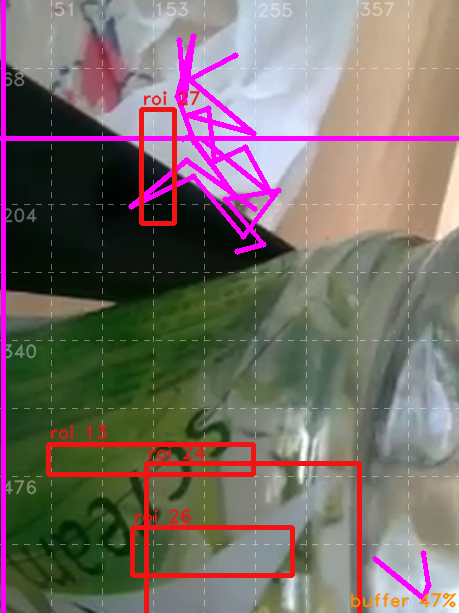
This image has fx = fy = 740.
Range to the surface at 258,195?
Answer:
approx. 437 mm
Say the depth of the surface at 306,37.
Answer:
approx. 438 mm
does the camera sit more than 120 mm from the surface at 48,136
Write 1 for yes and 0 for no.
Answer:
0
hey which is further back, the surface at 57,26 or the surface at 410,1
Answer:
the surface at 410,1
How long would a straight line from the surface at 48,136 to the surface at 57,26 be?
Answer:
approx. 332 mm
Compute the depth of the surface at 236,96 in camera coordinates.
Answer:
approx. 447 mm
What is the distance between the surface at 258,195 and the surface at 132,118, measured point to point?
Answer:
approx. 78 mm
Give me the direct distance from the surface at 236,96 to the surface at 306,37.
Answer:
approx. 49 mm
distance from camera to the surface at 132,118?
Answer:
approx. 418 mm
